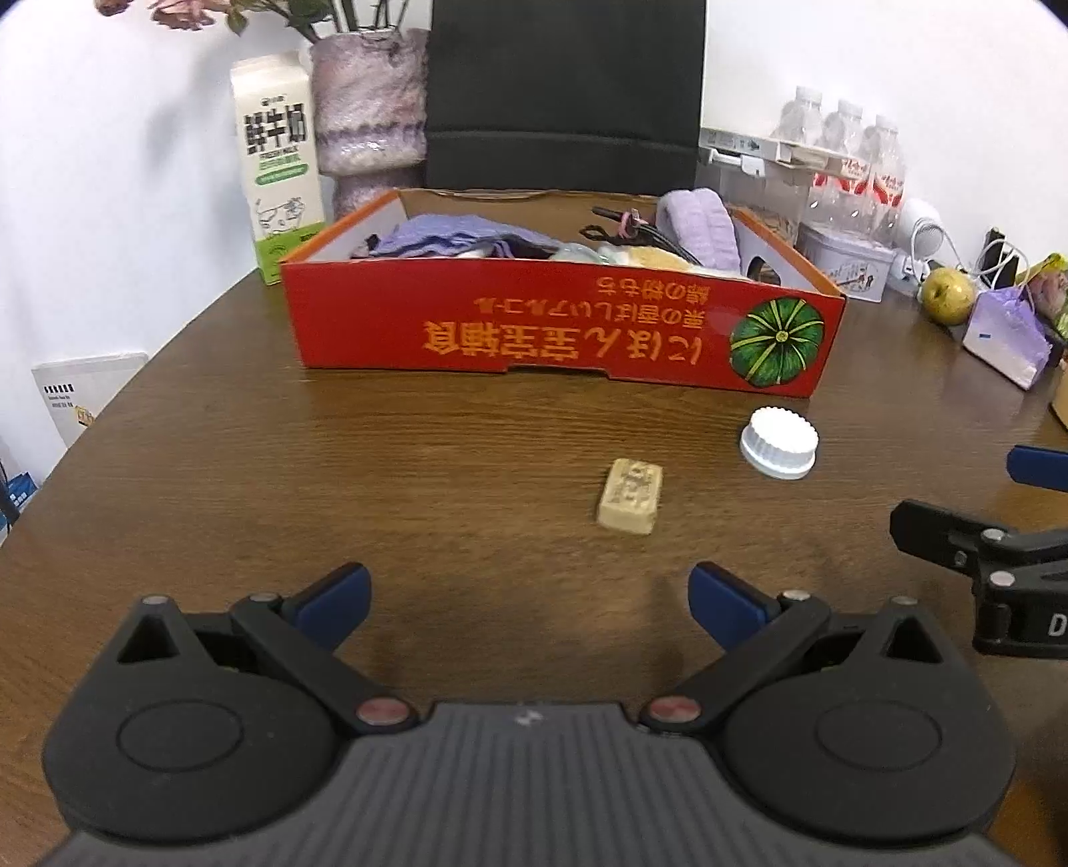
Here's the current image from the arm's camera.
between the white ridged cap near x=779, y=442 and the red cardboard box near x=561, y=327 which is further from camera
Answer: the red cardboard box
Give me the direct distance from the small beige block near x=631, y=495 to the red cardboard box near x=561, y=327. I need it in inches.
Answer: 4.2 inches
will need to grip the small beige block near x=631, y=495, how wide is it
I need it in inches.
Answer: 0.9 inches
Which has the lower depth value, the small beige block near x=631, y=495 or the milk carton near x=278, y=164?
Answer: the small beige block
what is distance between the white ridged cap near x=779, y=442 and the milk carton near x=278, y=164
I need it in inches.
Answer: 17.8 inches
